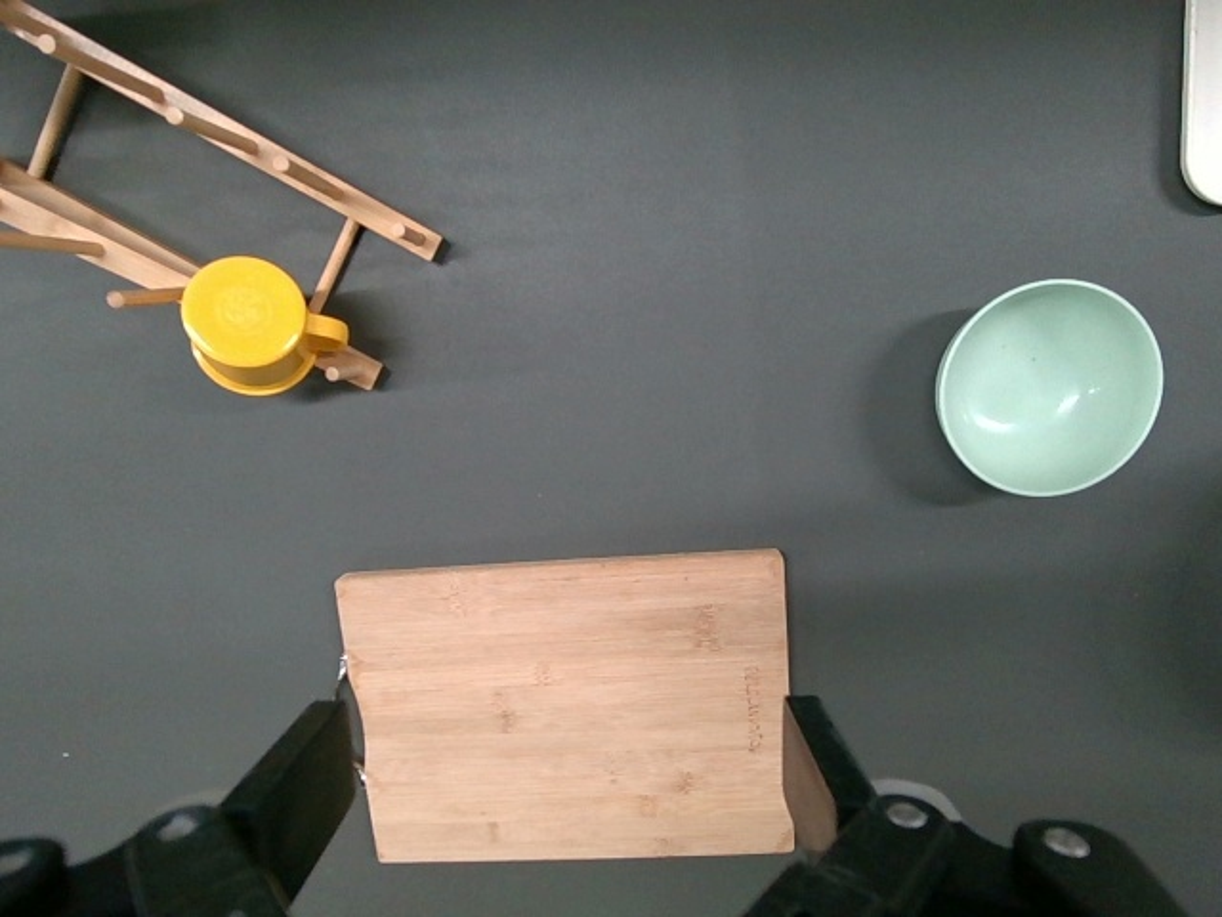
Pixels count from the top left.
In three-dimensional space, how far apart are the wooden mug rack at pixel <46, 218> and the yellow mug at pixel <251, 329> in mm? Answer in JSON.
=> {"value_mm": 164}
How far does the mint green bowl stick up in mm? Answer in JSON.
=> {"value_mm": 50}
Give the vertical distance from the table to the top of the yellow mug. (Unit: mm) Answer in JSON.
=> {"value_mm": 117}
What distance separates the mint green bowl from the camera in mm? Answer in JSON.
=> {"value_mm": 496}
